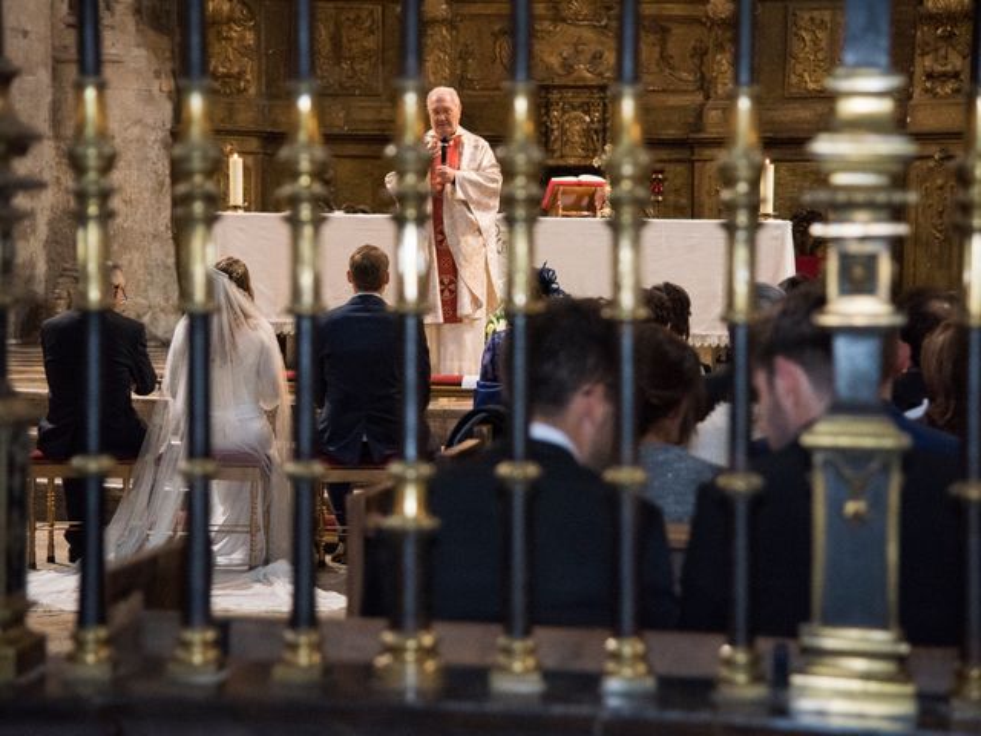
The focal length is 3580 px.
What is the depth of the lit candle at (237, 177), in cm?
1816.0
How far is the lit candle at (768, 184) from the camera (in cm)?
1768.8
